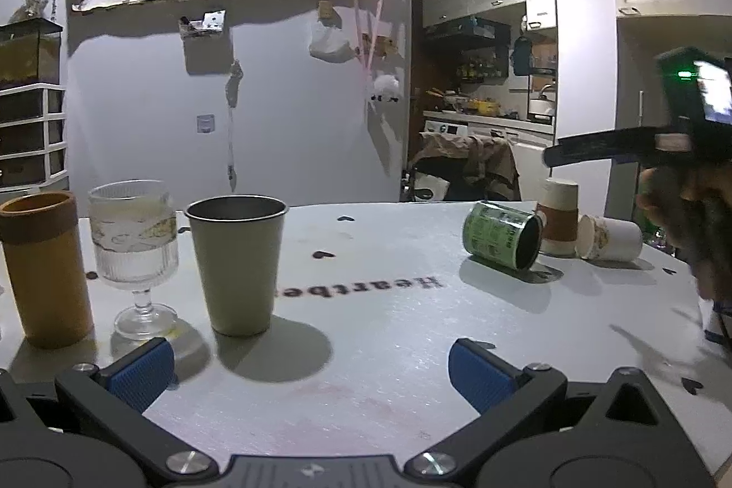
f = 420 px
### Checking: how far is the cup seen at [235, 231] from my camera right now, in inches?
11.8 inches

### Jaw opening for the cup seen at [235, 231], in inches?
2.5 inches

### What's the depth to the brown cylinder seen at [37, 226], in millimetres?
266 millimetres

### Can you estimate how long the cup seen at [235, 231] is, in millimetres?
119 millimetres

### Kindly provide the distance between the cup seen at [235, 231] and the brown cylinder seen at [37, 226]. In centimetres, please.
15.6 centimetres

